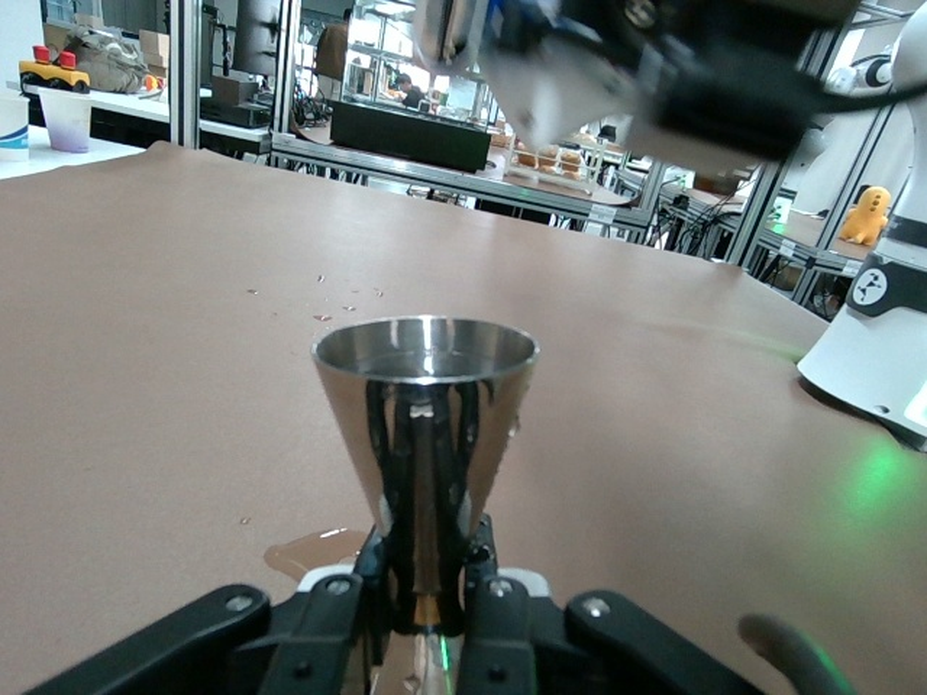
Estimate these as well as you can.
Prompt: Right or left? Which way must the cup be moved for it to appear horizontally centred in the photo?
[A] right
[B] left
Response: [A] right

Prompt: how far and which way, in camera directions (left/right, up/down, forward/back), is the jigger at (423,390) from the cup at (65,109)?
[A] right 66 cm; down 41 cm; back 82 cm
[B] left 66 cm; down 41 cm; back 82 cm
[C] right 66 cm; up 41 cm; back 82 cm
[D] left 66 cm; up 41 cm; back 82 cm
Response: [A] right 66 cm; down 41 cm; back 82 cm

